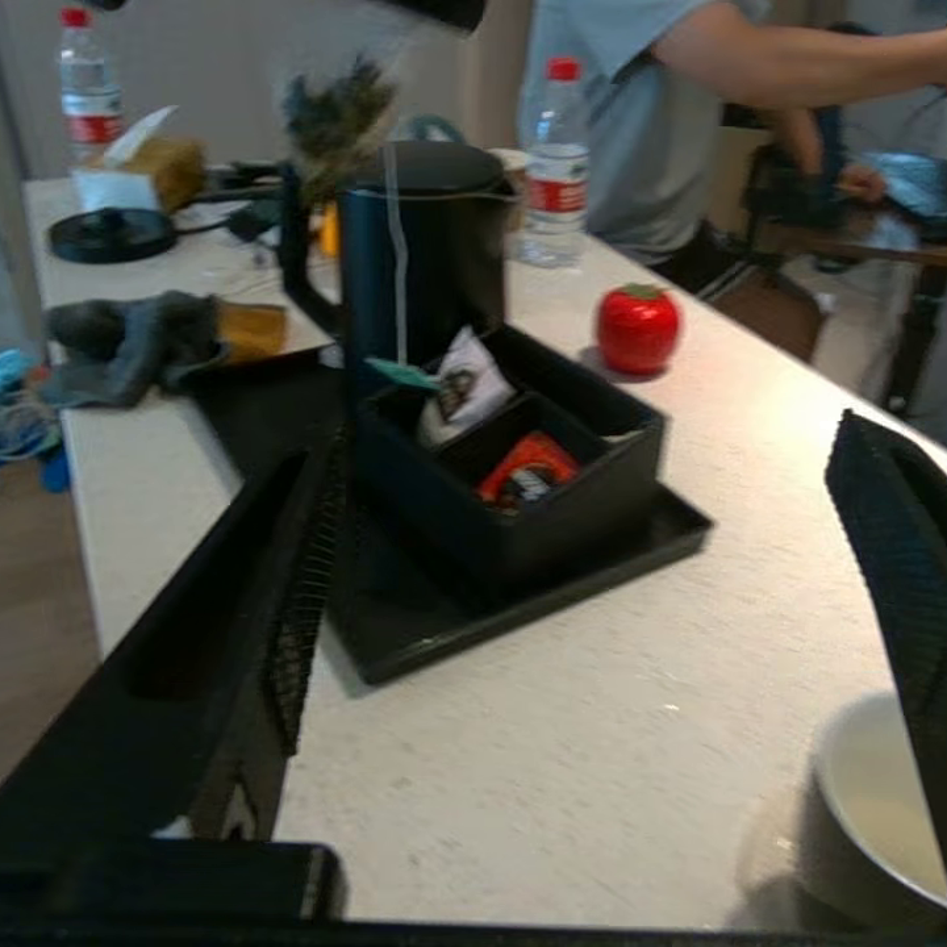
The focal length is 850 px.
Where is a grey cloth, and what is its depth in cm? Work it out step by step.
Location: (141, 343)
Endpoints: (69, 358), (217, 342)
Span in pixels = sqrt((217 - 69)^2 + (358 - 342)^2) = 149 px
Real span ≈ 13.0 cm
Distance from the camera = focal length * real span / span in pixels = 850 * 13.0 / 149 = 74.2 cm
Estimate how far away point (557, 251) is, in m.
0.941
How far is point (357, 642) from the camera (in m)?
0.464
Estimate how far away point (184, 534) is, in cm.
54.5
